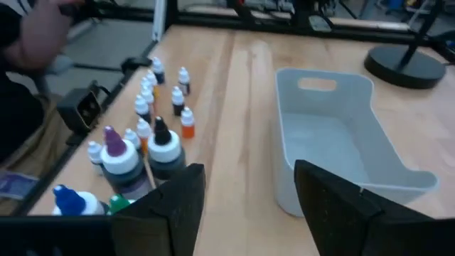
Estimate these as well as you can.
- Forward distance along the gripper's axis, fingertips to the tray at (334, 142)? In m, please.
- The tray at (334, 142): 0.219 metres.
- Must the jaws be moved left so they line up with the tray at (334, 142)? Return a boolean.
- False
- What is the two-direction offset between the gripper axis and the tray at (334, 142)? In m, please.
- Shift 0.146 metres right and 0.083 metres down.
